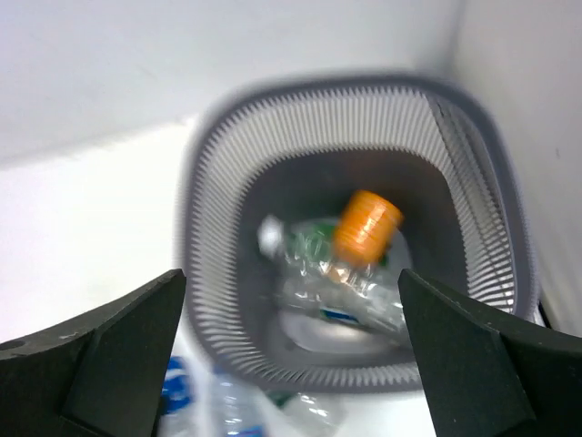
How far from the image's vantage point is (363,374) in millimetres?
271

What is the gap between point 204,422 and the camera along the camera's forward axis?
0.50m

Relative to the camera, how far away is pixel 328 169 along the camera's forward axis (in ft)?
1.42

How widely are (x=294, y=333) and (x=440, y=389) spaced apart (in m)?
0.43

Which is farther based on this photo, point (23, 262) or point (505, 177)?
point (23, 262)

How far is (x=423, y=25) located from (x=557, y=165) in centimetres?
31.1

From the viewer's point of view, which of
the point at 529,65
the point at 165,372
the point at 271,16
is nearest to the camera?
the point at 165,372

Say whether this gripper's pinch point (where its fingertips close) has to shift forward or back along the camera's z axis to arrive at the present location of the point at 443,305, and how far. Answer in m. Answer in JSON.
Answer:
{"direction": "back", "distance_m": 0.045}

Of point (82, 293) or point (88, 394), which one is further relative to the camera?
point (82, 293)

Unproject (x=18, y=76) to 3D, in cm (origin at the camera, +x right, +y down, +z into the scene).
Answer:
(-41.5, -21.6, 53.1)

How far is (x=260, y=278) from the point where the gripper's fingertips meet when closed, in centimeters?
31.5

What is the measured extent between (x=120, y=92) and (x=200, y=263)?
1.461 ft

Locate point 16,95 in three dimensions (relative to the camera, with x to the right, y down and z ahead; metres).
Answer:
(-0.440, -0.199, 0.559)

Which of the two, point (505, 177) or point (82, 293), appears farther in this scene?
point (82, 293)

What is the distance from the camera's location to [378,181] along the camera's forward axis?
444mm

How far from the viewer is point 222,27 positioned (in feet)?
1.69

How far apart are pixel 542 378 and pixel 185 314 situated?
0.766ft

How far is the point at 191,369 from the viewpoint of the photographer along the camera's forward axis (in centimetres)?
52.9

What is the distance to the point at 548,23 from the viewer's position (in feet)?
1.28

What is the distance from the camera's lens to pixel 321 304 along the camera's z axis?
1.692 ft

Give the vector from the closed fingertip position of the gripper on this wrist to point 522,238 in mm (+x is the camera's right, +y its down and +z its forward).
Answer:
(156, -11, 92)

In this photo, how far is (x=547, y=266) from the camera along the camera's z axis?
0.49 metres

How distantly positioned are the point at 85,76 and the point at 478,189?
1.894ft

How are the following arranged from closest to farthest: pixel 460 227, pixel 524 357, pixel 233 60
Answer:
pixel 524 357 < pixel 460 227 < pixel 233 60

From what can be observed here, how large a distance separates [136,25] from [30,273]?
461mm

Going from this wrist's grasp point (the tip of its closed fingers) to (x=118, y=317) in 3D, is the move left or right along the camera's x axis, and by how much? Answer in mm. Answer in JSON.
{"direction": "left", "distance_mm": 45}

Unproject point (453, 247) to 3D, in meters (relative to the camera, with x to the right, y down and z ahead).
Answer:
(0.162, 0.027, 0.364)
